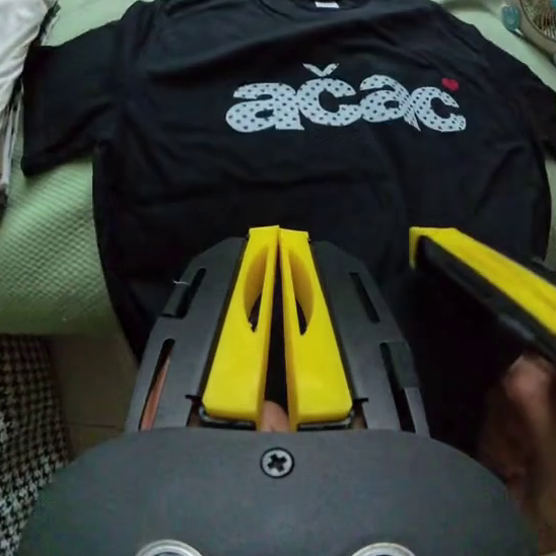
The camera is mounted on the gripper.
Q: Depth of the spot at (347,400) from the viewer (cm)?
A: 6.8 cm
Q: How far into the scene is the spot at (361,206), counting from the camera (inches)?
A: 9.0 in
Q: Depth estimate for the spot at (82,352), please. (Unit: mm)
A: 577 mm
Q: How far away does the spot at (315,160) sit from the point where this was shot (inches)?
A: 9.0 in
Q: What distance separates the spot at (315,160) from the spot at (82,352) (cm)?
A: 66.8 cm
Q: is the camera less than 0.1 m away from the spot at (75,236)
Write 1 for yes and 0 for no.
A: 0
